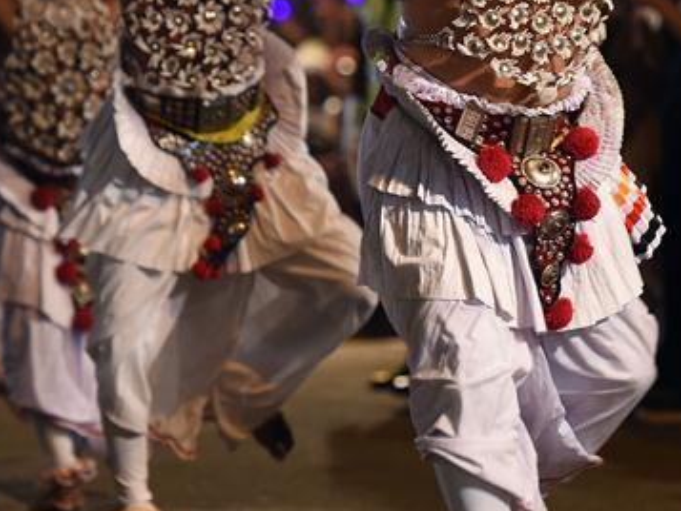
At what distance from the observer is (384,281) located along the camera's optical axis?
8810mm

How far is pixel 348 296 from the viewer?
11.1 m

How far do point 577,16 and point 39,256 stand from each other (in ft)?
13.1

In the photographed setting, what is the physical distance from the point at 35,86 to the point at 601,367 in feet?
12.7

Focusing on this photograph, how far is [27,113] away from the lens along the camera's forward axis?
1238 cm

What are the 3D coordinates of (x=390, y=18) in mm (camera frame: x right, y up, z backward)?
(327, 1564, -23642)

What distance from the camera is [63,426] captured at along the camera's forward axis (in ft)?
40.6

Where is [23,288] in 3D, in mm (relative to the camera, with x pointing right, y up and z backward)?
(-1101, -116, -12492)

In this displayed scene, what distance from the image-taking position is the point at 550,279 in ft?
28.8

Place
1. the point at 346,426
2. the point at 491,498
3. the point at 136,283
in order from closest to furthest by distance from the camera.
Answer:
1. the point at 491,498
2. the point at 136,283
3. the point at 346,426

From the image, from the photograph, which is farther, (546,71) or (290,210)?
(290,210)

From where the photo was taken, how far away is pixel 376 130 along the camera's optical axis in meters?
8.96

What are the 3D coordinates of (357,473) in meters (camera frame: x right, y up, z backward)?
(0.06, -0.80, -13.16)

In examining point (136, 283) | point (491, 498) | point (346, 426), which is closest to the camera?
point (491, 498)

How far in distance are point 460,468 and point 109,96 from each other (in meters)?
2.92

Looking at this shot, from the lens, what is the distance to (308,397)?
54.5 ft

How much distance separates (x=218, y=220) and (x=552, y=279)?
90.8 inches

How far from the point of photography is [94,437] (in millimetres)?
12507

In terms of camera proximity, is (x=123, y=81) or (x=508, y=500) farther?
(x=123, y=81)

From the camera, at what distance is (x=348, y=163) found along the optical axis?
19.9 meters

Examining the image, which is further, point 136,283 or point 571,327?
point 136,283

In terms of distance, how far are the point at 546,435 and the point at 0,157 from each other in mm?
3954

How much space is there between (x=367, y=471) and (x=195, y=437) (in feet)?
6.73
